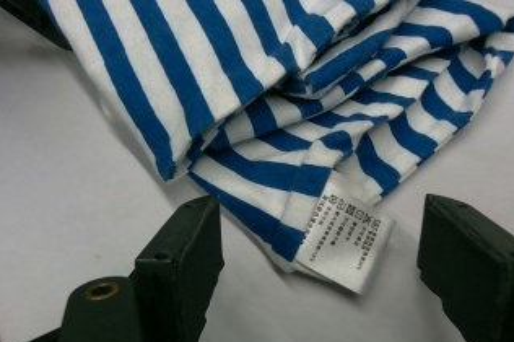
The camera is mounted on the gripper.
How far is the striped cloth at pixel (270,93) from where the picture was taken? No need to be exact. The z-distance from the camera to the striped cloth at pixel (270,93) is 13 centimetres.
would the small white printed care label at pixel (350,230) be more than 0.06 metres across No
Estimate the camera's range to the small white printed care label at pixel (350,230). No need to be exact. Measured from the camera, the small white printed care label at pixel (350,230) is 12 centimetres away.
